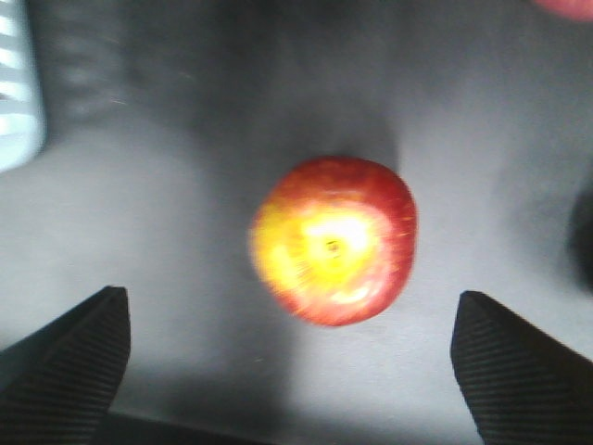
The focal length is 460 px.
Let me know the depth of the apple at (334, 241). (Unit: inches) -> 7.0 inches
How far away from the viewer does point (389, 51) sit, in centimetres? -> 23.5 centimetres
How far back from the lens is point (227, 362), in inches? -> 11.2 inches
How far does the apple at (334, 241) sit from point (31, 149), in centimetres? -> 18.6 centimetres
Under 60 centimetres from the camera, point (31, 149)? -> Yes
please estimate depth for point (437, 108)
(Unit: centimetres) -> 23.9 centimetres
